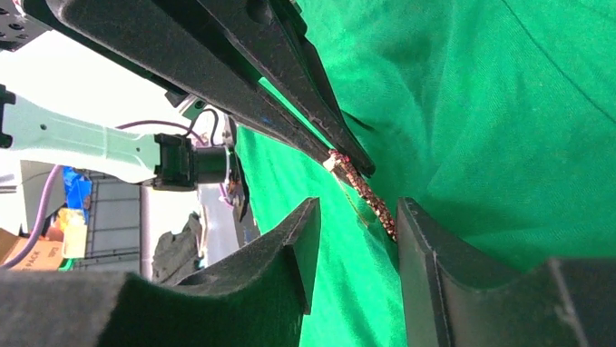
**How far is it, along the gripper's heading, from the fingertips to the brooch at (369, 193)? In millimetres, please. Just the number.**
7

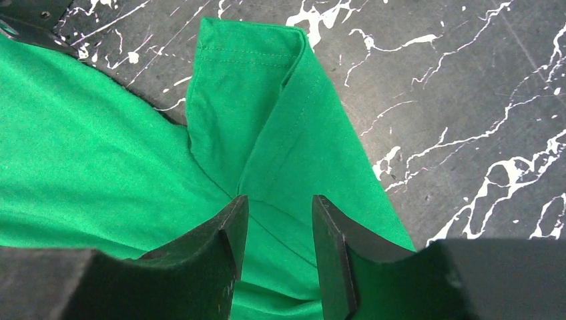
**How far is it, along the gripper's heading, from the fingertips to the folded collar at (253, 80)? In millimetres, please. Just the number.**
65

